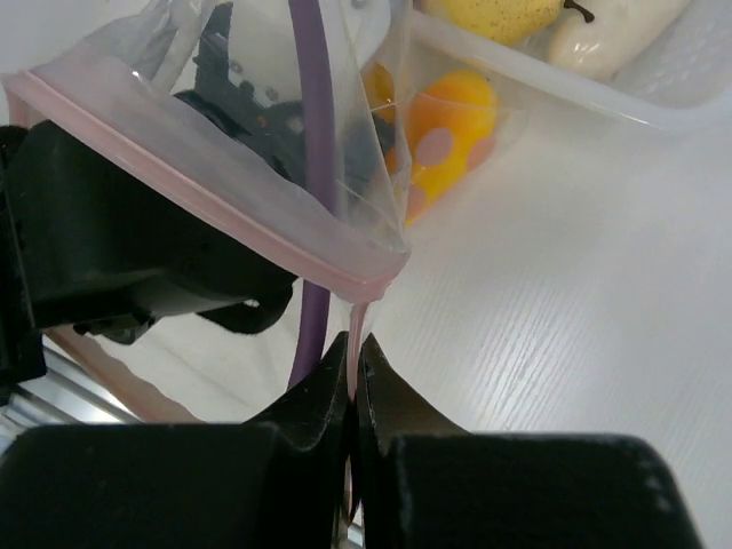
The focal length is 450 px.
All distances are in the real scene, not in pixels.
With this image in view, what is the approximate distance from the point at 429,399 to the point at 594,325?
13.8 cm

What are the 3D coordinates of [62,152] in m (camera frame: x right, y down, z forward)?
(-0.068, -0.028, 0.099)

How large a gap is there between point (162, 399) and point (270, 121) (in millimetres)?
331

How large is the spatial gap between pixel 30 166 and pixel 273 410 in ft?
0.30

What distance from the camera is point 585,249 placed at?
0.34 metres

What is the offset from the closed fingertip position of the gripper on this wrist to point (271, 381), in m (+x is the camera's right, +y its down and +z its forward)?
(-0.075, 0.066, 0.226)

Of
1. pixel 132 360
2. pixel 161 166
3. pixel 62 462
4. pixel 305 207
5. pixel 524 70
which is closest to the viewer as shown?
pixel 62 462

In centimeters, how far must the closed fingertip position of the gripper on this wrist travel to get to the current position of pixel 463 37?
19.1

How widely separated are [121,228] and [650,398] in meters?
0.37

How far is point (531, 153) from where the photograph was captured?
13.35 inches

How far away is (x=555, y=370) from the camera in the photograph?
342 millimetres

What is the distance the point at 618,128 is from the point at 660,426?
0.23 meters

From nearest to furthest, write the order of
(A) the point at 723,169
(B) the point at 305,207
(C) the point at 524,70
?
(B) the point at 305,207 → (C) the point at 524,70 → (A) the point at 723,169

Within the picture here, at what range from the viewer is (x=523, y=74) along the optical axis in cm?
24.4

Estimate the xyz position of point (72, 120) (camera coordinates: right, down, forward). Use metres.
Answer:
(-0.062, -0.033, 0.094)

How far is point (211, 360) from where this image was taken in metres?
0.38

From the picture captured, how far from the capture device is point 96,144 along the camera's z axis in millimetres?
94

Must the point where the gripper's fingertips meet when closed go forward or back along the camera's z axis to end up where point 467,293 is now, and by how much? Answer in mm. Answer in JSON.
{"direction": "forward", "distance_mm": 200}

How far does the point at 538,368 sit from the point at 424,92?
0.22m

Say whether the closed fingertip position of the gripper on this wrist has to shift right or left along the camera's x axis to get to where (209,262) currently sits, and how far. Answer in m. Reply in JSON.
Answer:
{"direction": "left", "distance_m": 0.038}

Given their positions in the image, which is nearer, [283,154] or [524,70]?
[283,154]

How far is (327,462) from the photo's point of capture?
43 millimetres

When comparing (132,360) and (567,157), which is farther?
(132,360)

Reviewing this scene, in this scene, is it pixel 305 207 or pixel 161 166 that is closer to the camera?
pixel 161 166

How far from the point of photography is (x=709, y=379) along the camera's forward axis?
0.33m

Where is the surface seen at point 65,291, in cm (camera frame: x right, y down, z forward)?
(-7.6, 0.3, 11.2)

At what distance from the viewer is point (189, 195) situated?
10.5cm
